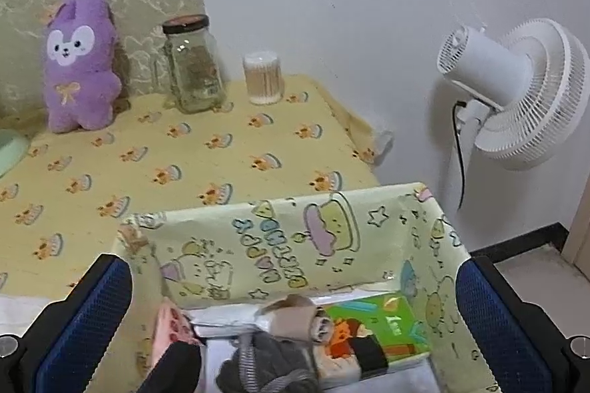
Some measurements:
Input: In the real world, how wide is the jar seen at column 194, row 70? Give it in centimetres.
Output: Approximately 7.3 centimetres
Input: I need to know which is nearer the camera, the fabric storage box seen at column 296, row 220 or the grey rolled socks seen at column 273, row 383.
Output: The grey rolled socks
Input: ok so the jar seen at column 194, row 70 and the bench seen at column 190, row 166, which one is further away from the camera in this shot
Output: The jar
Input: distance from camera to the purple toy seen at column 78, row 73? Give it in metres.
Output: Approximately 0.559 metres
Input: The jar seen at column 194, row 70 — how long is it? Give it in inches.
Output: Approximately 5.9 inches
